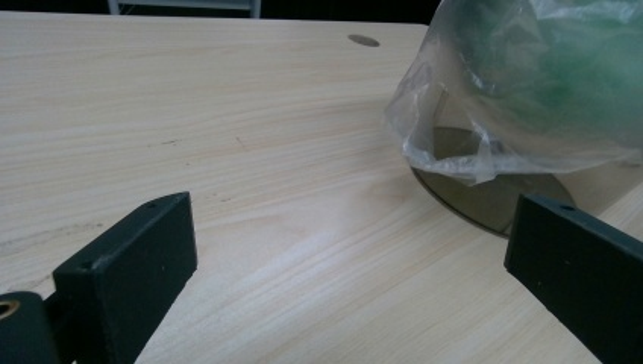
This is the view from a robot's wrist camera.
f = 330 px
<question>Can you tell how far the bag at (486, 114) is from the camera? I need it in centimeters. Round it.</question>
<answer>17 cm.</answer>
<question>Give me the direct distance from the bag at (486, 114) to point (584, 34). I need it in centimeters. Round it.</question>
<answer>5 cm.</answer>
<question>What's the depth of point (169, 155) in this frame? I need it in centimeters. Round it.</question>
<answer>21 cm.</answer>
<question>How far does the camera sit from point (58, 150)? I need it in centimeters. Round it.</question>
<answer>20 cm.</answer>
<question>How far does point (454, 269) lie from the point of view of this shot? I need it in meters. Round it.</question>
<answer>0.19 m.</answer>
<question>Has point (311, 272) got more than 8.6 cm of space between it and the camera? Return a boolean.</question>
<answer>True</answer>
